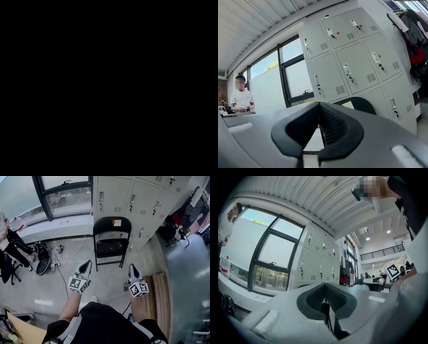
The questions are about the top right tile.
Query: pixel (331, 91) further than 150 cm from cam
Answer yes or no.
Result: no
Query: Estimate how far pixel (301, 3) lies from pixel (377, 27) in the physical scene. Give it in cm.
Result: It's about 166.7 cm.
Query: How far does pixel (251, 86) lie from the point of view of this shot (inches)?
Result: Close to 78.4 in.
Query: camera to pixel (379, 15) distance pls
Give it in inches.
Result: 34.9 in from the camera.
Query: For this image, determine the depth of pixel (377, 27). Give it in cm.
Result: Pixel (377, 27) sits about 56.5 cm away.
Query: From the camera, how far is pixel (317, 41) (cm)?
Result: Approximately 70.4 cm.
